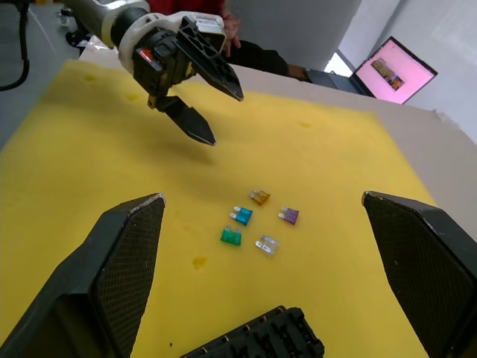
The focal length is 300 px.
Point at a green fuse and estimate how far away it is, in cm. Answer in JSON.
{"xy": [231, 236], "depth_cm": 26.1}
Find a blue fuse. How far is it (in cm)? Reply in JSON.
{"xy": [242, 216], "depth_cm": 28.1}
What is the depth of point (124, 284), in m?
0.069
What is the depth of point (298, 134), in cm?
41.6
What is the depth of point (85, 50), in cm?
42.5
